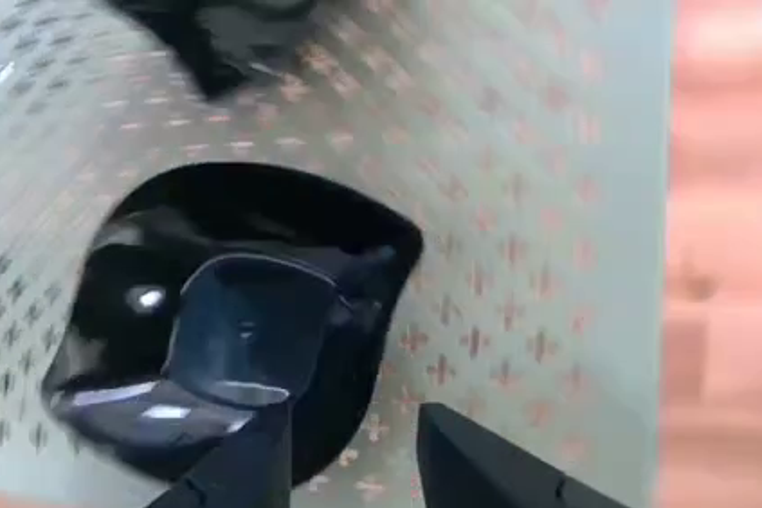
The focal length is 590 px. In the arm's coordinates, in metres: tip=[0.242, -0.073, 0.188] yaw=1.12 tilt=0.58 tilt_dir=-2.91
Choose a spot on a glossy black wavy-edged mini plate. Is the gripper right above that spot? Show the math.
Glossy black wavy-edged mini plate: at (119, 321)
Going straight down, the gripper lands at: (479, 391)
Error right in the image ≈ -0.076 m
Error up in the image ≈ 0.023 m
Image right, in the arm's axes = (cos(yaw), sin(yaw)) = (cos(1.12), sin(1.12)) = (0.436, 0.900)
Image up, in the arm's axes = (-sin(yaw), cos(yaw)) = (-0.900, 0.436)
Move = error right * image right + error up * image up = -0.076 * (0.436, 0.900) + 0.023 * (-0.900, 0.436) = (-0.054, -0.058) m
Goal = tip + move = (0.242, -0.073) + (-0.054, -0.058) = (0.188, -0.131) m
Distance to move = sqrt((-0.054)^2 + (-0.058)^2) = 0.079 m
Lined up (within 0.02 m)? 0.079 >= 0.02, so no
